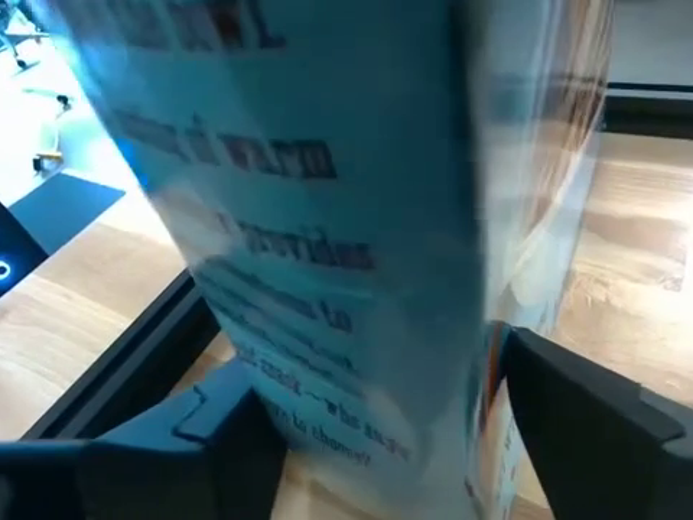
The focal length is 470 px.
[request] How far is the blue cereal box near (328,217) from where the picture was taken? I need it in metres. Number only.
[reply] 0.048
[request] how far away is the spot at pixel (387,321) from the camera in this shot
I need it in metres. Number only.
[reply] 0.056
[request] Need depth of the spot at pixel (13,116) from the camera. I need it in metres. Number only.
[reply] 2.531
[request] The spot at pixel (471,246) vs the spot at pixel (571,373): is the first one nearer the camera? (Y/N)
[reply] Y
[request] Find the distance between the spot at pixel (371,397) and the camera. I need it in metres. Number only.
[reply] 0.067
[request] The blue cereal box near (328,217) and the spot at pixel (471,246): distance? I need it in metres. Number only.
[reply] 0.015
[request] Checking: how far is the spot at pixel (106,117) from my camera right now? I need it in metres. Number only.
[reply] 0.052
